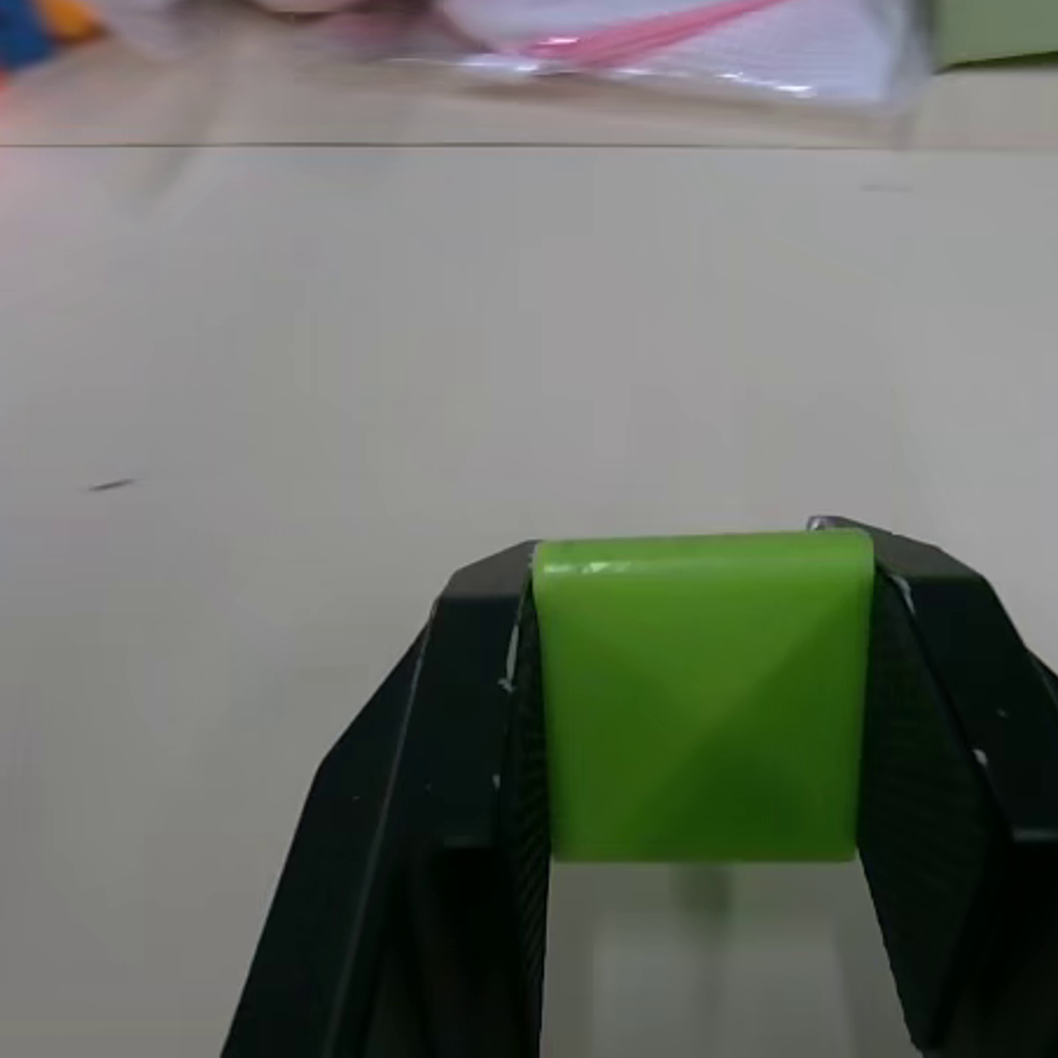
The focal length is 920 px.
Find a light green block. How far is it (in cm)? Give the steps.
Location: (704, 659)
Edge pixels: (702, 538), (702, 860)
Size in pixels = 860 - 538 = 322 px
True size ~ 3.0 cm
Depth = focal length * true size / size in pixels = 920 * 3.0 / 322 = 8.6 cm
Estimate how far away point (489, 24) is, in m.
0.336
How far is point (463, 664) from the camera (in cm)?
6.8
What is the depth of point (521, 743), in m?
0.066
